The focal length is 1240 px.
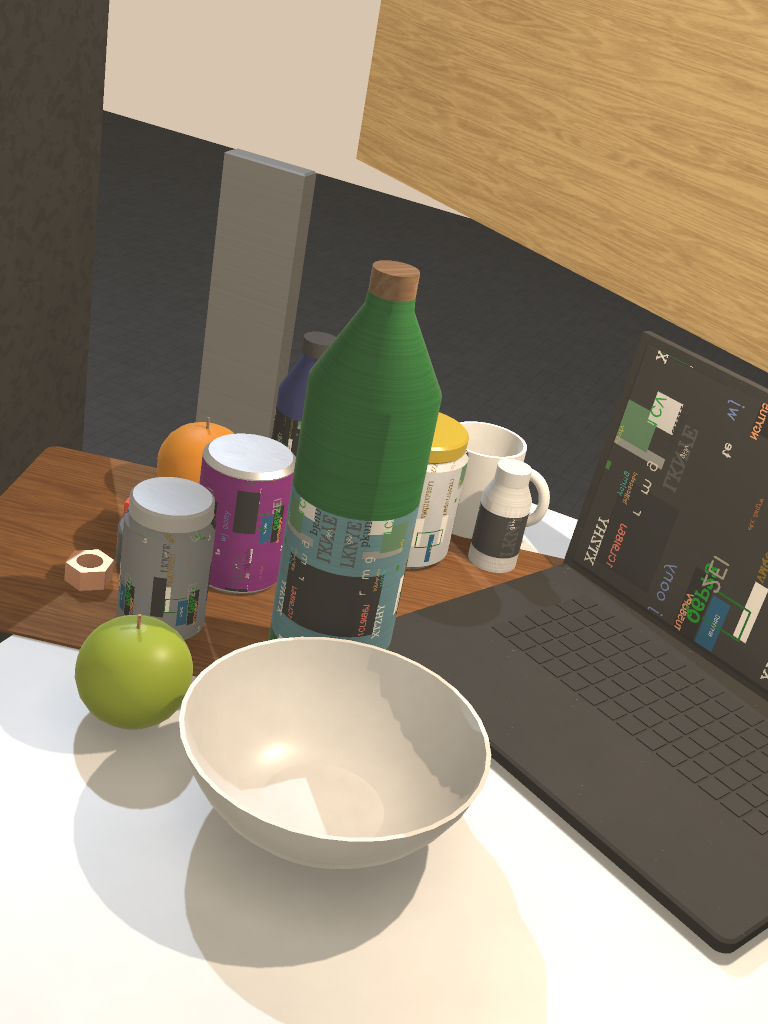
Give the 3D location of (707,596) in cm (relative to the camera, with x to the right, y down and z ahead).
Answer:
(25.8, 6.8, 98.9)

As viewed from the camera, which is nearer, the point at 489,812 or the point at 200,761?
the point at 200,761

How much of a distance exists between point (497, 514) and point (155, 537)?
1.062ft

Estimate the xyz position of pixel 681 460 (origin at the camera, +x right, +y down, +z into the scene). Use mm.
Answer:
(239, -41, 994)

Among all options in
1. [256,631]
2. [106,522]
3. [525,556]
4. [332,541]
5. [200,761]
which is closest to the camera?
[200,761]

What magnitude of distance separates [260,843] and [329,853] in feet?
0.143

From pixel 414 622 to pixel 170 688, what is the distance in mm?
238

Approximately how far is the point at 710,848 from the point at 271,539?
395 millimetres

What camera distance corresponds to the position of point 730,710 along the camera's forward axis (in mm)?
938

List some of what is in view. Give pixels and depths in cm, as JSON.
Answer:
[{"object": "can", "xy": [247, 509], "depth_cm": 94.4}, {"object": "laptop", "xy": [643, 649], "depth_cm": 99.3}]

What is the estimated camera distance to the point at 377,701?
0.840 m

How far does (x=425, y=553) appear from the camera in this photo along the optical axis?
1055mm

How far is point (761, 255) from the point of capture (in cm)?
438.0

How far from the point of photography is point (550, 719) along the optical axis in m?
0.891

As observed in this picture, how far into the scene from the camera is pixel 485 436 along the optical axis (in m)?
1.160

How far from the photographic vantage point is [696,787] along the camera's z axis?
0.852 meters

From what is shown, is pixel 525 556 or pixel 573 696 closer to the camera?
pixel 573 696

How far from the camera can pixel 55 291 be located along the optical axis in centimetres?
131.4
